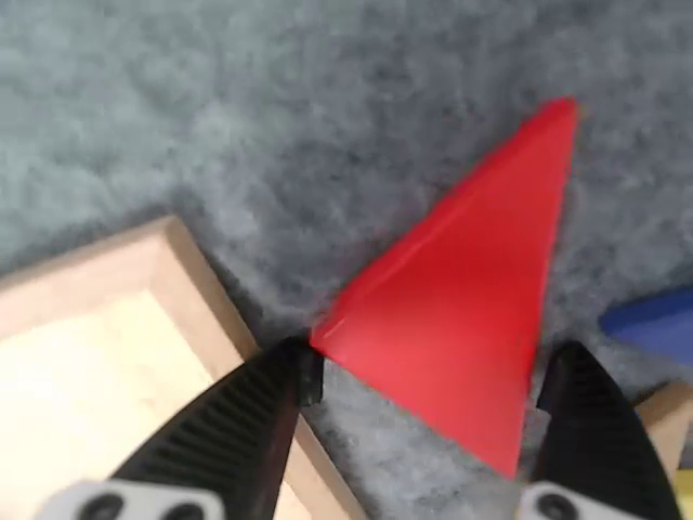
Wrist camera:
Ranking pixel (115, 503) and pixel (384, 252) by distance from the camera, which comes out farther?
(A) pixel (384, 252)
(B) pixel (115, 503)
A

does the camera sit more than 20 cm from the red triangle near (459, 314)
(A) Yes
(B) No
B

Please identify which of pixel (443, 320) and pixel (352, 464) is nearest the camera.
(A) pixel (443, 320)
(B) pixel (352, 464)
A

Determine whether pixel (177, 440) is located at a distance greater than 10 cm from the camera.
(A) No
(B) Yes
A

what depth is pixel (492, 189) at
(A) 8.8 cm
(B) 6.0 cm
A

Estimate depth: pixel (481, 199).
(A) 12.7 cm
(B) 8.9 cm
B

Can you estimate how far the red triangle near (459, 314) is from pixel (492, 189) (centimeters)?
2.7 cm

